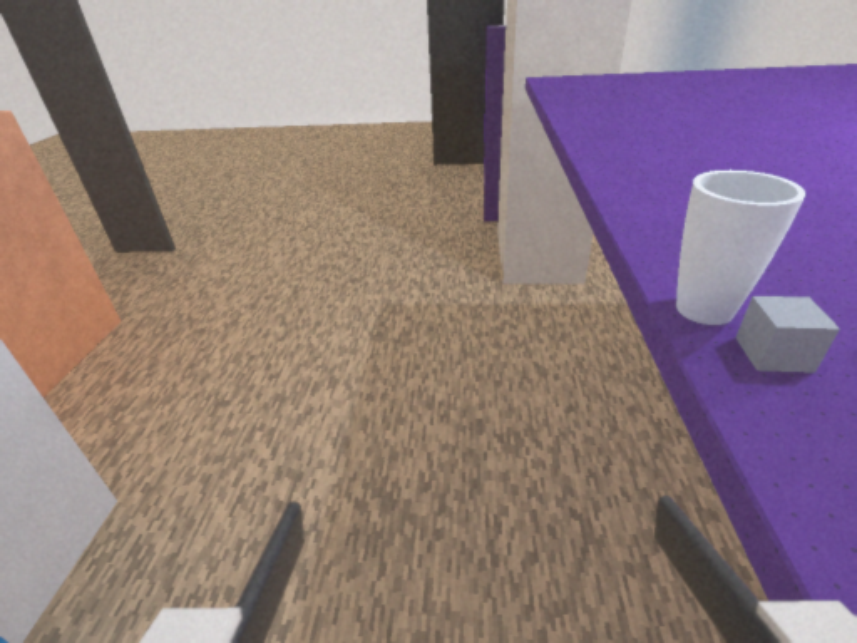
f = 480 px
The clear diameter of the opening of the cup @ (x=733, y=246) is 6 centimeters.
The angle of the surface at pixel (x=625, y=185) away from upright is 90 degrees.
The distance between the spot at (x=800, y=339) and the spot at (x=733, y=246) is 7 centimeters.
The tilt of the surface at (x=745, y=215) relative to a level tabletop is 88 degrees.
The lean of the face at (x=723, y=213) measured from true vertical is 2 degrees.
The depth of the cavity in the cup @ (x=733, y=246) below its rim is 9 centimeters.
